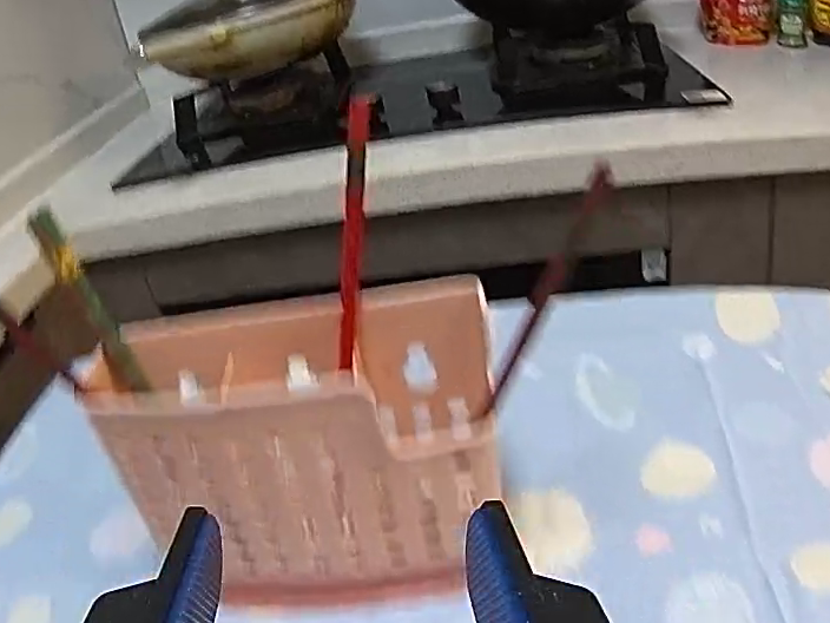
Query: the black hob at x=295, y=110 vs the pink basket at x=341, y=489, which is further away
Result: The black hob is more distant.
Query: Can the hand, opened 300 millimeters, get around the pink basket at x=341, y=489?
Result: Yes
